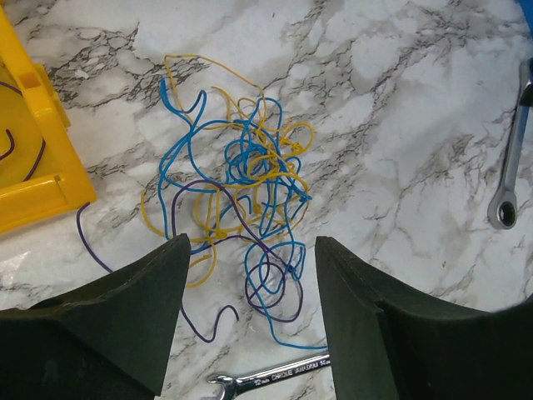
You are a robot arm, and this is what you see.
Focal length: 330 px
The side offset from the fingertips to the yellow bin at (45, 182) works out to 11 cm to the left.
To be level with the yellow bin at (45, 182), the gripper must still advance 4 cm.
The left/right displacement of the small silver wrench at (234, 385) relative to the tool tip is 2 cm to the left.
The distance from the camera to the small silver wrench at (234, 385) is 25 cm.
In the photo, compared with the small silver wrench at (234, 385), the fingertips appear higher.
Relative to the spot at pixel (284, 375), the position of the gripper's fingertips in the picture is higher.
